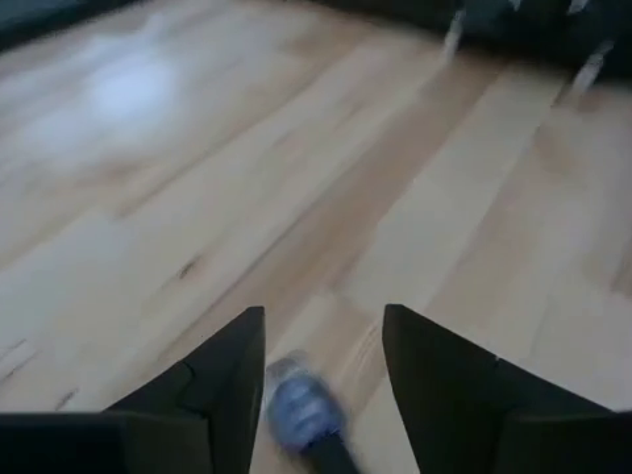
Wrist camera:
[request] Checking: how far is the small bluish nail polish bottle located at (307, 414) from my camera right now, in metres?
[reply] The estimated depth of the small bluish nail polish bottle located at (307, 414) from the camera is 0.15 m.
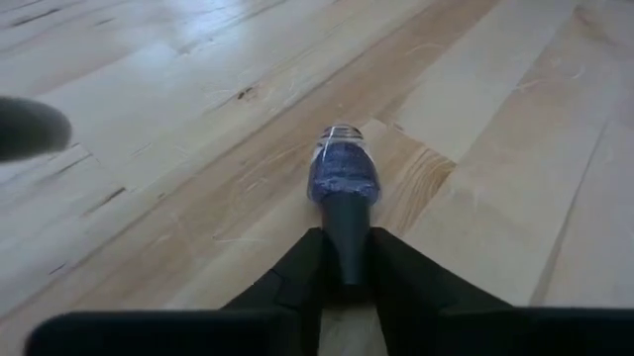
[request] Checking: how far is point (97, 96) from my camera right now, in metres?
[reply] The estimated depth of point (97, 96) from the camera is 0.12 m.
